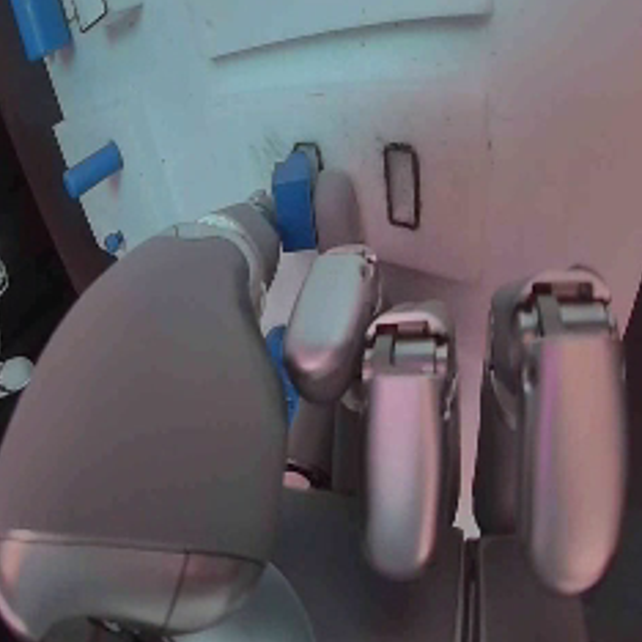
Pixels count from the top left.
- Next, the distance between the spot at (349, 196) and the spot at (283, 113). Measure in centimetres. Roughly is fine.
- 4 cm
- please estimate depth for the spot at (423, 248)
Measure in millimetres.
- 128 mm
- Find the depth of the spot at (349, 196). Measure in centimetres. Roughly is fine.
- 13 cm
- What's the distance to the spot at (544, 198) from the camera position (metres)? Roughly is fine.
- 0.10 m
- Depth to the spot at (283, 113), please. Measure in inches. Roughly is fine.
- 5 in
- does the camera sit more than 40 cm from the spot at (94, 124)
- No
